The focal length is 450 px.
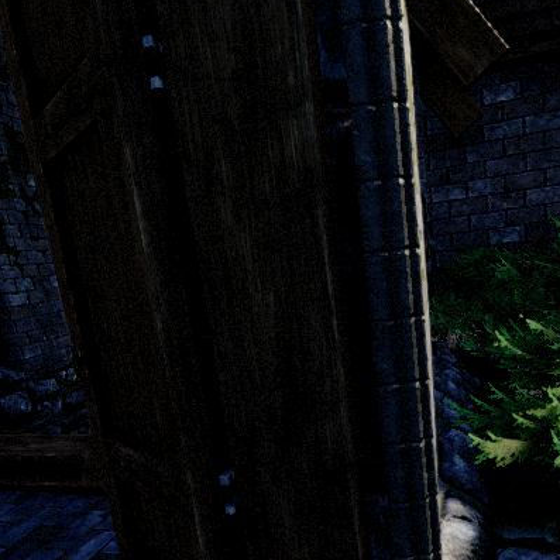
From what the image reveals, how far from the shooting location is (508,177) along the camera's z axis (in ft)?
16.9

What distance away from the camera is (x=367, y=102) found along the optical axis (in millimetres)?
1196

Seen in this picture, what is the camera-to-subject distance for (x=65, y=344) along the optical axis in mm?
6950

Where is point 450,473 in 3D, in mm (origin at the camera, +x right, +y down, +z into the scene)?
(903, 1026, 2226)

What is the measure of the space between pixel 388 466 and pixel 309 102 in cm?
99

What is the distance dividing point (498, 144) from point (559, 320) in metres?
2.97

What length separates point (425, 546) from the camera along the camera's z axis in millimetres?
1246

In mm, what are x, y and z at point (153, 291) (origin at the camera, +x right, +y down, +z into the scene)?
(-325, 39, 1181)

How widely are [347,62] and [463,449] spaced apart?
7.42 feet

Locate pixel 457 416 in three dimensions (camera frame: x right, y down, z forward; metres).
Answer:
(1.28, 1.00, 3.09)

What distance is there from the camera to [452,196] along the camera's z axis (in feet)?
17.6

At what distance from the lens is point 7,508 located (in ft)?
8.97

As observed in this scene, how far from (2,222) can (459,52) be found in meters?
5.91

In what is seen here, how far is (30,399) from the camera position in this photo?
606 centimetres

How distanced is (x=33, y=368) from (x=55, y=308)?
996 mm

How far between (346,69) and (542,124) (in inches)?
188

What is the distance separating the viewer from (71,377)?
6.71 metres

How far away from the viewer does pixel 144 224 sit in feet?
3.86
